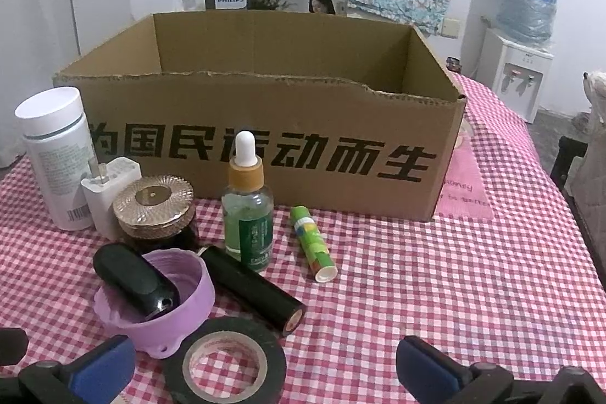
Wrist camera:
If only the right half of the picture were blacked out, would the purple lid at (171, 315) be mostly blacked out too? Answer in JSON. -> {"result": "no"}
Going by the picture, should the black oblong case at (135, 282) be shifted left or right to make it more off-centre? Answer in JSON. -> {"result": "left"}
